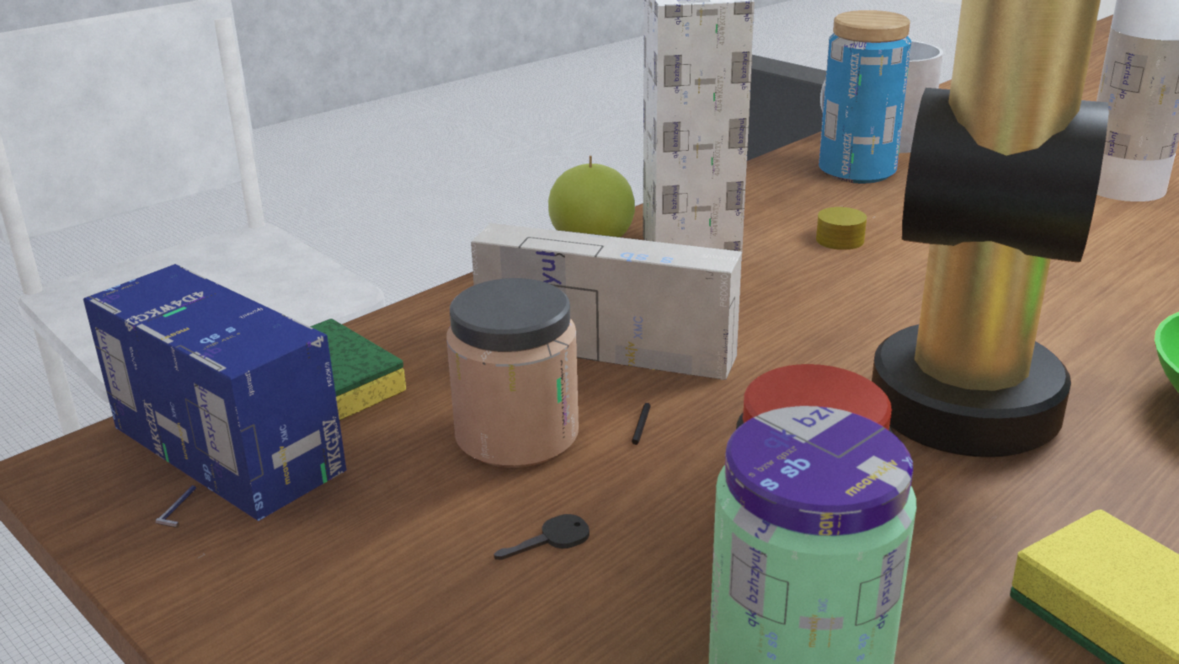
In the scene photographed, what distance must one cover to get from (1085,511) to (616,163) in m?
3.01

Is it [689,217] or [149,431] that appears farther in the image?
[689,217]

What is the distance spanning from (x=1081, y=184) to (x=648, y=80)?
389mm

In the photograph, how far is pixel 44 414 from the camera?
234.1cm

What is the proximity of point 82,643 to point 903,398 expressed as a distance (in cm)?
148.8

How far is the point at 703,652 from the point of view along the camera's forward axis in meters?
0.56

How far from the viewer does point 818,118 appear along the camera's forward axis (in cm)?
260.0

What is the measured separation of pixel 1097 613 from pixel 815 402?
0.546 ft

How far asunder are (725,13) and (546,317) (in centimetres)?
32.5

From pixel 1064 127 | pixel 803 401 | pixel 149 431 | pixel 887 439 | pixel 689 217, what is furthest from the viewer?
pixel 689 217

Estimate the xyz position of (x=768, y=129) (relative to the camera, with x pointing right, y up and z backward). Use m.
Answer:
(0.424, 0.480, -2.713)

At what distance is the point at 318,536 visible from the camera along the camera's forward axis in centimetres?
65.0

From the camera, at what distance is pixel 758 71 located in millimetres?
2677

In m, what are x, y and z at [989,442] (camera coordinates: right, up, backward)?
(0.244, -0.067, -0.697)

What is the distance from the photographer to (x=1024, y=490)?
0.68m

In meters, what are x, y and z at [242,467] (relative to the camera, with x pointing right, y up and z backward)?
(-0.197, -0.077, -0.649)

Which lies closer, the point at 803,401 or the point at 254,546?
the point at 803,401

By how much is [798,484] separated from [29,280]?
1.63 metres

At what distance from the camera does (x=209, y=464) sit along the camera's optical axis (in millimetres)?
677

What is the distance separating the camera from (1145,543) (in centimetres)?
58.5

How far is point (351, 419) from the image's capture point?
2.488 feet

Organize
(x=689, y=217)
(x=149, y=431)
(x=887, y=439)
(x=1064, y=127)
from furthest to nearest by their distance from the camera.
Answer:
1. (x=689, y=217)
2. (x=149, y=431)
3. (x=1064, y=127)
4. (x=887, y=439)

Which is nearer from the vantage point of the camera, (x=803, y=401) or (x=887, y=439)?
(x=887, y=439)
